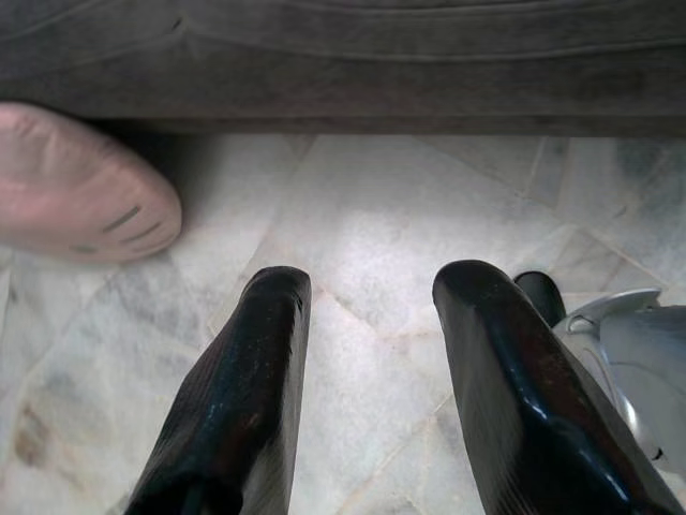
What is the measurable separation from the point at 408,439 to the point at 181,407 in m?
0.63

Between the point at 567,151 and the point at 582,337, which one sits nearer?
the point at 582,337

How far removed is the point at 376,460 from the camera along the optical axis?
2.087 feet

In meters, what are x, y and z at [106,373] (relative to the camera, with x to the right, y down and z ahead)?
(-0.448, 0.216, 0.809)

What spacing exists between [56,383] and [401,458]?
0.69m

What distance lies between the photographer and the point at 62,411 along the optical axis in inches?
33.09

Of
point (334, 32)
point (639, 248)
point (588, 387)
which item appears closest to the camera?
point (588, 387)

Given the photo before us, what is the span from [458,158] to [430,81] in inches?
12.57

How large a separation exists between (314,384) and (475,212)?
354 mm

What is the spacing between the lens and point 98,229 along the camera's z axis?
1.997ft

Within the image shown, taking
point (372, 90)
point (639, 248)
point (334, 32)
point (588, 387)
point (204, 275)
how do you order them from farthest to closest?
point (204, 275), point (639, 248), point (372, 90), point (334, 32), point (588, 387)

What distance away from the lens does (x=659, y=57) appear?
264mm

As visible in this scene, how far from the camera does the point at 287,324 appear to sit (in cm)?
7.1

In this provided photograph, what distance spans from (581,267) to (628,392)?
37.1 centimetres

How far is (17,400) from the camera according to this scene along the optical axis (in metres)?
0.88

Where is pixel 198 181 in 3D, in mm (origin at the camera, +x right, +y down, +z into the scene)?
(-259, -135, 764)

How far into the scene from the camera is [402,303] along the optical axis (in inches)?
25.27

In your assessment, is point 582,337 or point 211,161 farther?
point 211,161

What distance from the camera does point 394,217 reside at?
25.72 inches

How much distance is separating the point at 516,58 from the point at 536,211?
355mm

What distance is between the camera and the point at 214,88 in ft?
1.28

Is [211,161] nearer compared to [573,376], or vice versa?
[573,376]

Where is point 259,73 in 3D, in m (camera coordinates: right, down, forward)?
(-0.071, -0.152, 0.355)
